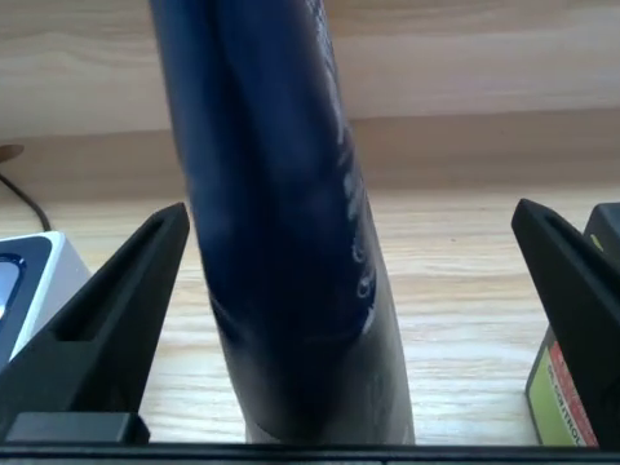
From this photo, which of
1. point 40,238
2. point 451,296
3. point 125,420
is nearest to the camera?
point 125,420

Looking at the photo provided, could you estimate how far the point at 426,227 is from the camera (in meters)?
0.279

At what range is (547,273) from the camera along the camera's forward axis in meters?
0.102

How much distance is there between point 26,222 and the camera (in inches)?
13.46

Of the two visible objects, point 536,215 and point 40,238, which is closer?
point 536,215

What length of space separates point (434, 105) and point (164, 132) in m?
0.273

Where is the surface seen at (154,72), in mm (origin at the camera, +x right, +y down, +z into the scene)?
(-149, -153, 408)

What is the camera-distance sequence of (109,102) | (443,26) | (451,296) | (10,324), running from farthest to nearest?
(109,102) > (443,26) > (451,296) > (10,324)

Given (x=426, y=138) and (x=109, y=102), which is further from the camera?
(x=109, y=102)

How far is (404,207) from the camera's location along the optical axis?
29.8 cm

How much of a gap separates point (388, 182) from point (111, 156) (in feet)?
0.884

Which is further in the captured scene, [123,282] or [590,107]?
[590,107]

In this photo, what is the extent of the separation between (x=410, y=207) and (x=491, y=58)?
0.168 meters

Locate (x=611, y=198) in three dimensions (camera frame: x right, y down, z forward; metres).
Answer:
(0.209, -0.024, 0.282)

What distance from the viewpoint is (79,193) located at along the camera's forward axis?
0.368 metres

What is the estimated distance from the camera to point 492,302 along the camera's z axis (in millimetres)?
226

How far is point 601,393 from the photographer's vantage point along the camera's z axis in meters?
0.082

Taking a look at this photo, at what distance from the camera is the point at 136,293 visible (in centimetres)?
8.8

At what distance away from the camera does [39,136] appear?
0.463 metres

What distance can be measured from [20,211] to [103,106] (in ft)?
0.457

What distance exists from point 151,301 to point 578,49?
0.401 metres

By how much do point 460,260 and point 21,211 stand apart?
13.78 inches

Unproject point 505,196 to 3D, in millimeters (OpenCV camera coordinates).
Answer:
(140, -25, 295)
